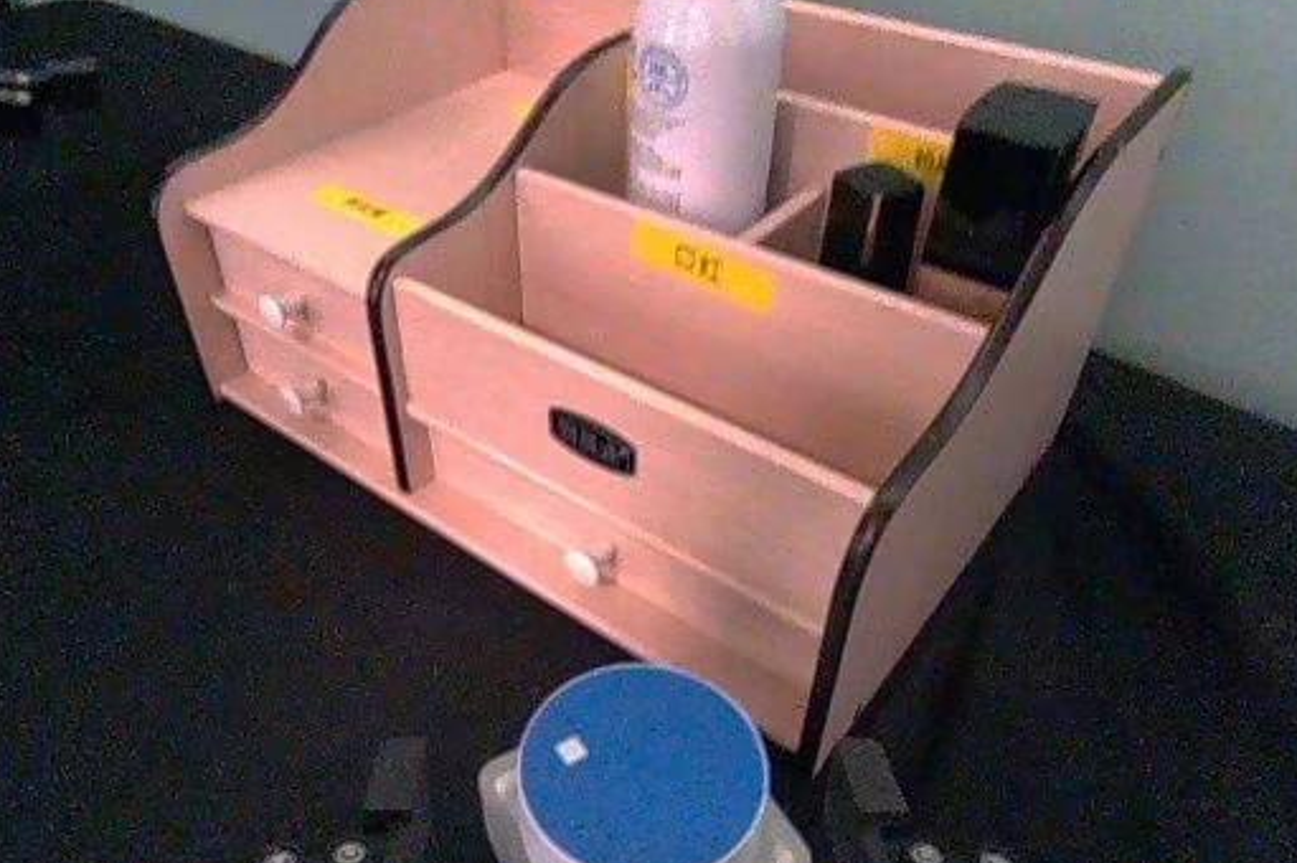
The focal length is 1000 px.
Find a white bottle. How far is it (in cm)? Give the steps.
Pixel: (709, 24)
Edges: (634, 32), (780, 48)
Apparent span = √((780 − 634)² + (48 − 32)²) = 147 px
True span ≈ 4.2 cm
Depth = focal length × true span ÷ apparent span = 1000 × 4.2 ÷ 147 = 28.6 cm
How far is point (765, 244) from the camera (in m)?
0.304
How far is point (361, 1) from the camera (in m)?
0.381
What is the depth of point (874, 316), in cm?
26.4
